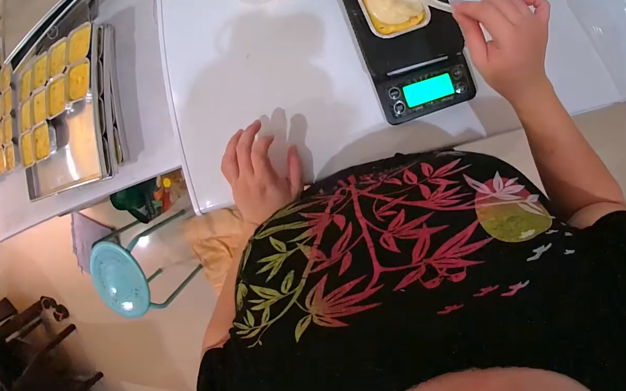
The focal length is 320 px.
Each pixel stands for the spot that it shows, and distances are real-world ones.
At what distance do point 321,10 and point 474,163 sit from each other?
0.932 feet

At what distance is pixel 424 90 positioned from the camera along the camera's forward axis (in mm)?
365

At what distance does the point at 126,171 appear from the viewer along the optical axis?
0.537 m

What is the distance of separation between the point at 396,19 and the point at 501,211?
0.245 meters

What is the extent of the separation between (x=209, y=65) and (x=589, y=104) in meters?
0.617

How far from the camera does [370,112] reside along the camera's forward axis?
1.290ft

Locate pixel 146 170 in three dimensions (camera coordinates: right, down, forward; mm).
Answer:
(-319, -39, 543)

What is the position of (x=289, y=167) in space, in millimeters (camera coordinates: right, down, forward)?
(-29, -34, 390)

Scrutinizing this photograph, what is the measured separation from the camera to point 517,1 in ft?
0.678

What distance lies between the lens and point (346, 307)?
200mm

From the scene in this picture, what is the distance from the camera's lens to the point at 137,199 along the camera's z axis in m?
0.996

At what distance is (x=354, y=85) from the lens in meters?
0.389

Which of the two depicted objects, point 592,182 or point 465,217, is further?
point 592,182

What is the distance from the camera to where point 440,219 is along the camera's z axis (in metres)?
0.213

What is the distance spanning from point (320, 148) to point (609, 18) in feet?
1.876

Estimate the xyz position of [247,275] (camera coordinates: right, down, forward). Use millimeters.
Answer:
(-57, 68, 262)

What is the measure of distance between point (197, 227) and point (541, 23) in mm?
1308

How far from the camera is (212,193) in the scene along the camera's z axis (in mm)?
436

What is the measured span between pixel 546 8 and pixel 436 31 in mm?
162
